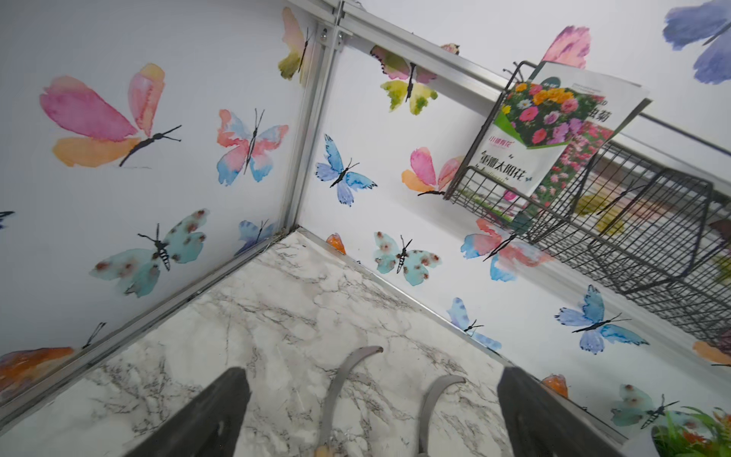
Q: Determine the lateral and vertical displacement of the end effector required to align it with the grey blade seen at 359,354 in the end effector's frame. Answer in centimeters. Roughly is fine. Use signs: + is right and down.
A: -2, 26
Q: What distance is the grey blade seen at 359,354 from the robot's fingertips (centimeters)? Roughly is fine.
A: 34
